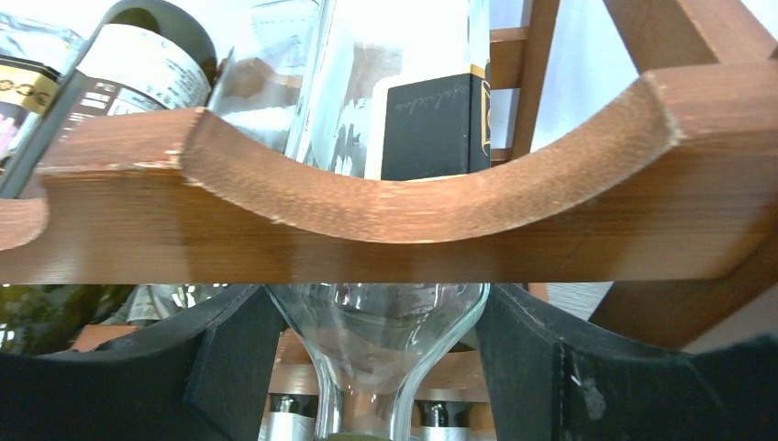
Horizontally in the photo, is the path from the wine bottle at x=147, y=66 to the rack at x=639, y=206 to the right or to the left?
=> right
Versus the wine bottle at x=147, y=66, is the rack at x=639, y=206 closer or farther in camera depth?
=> closer
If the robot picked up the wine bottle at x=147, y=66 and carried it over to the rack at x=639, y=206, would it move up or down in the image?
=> down
